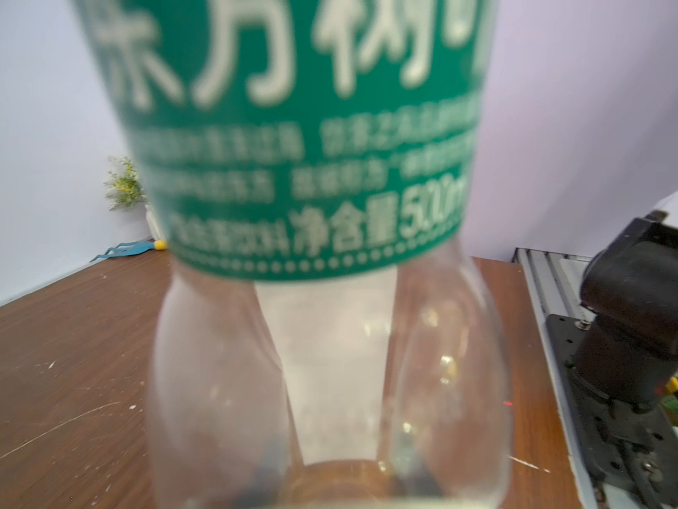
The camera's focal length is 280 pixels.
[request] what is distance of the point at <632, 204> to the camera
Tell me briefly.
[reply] Roughly 18.1 inches from the viewpoint.
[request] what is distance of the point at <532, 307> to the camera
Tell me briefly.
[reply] Roughly 15.4 inches from the viewpoint.
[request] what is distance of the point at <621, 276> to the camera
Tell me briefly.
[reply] Roughly 8.8 inches from the viewpoint.
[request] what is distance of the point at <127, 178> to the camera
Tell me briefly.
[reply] Roughly 22.4 inches from the viewpoint.
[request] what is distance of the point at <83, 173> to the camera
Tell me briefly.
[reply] Roughly 20.5 inches from the viewpoint.
